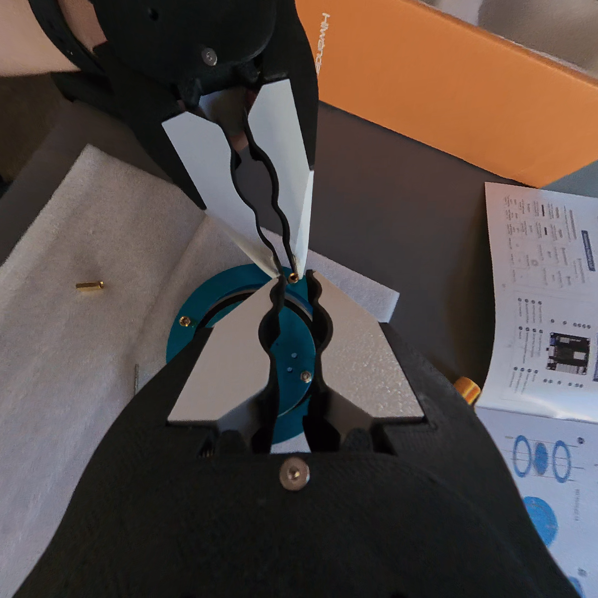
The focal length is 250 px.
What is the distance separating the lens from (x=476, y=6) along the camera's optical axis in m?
0.173

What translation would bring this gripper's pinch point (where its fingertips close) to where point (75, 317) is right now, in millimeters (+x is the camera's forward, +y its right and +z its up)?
(29, -161, -27)

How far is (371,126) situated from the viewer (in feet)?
0.764

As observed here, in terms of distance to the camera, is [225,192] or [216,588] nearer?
[216,588]

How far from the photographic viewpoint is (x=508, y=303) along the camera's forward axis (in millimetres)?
205

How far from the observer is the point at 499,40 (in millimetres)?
150

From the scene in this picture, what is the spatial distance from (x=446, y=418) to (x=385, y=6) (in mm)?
226

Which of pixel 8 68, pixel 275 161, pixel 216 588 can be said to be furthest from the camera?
pixel 8 68

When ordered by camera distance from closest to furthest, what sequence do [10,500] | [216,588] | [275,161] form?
[216,588], [275,161], [10,500]

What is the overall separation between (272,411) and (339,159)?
0.729ft

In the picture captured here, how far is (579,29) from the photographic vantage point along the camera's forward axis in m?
0.186

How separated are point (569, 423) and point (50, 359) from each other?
16.06 inches

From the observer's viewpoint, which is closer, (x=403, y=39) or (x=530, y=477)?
(x=403, y=39)

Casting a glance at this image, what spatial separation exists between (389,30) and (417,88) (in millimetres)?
45

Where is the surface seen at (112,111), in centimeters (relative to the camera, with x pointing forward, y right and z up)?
(20.4, -15.1, 15.2)

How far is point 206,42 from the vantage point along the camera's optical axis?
0.105m

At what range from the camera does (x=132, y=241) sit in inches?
7.63

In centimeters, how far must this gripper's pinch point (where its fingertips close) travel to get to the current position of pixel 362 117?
18.3

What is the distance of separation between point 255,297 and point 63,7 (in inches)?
8.27

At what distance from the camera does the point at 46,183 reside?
19.6 cm

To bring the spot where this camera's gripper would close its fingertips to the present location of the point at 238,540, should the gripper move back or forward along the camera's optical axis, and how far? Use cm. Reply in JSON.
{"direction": "back", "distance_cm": 11.1}

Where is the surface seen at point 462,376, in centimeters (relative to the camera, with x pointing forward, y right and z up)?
(20.9, 13.6, -6.5)

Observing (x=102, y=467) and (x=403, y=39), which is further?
(x=403, y=39)

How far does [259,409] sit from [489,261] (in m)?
0.249

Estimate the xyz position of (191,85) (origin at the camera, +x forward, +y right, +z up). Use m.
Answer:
(0.113, -0.048, 0.096)

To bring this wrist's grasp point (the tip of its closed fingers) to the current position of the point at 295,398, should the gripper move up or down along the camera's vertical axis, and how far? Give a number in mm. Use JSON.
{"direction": "down", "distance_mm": 79}

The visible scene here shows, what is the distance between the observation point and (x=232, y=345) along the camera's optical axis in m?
0.086
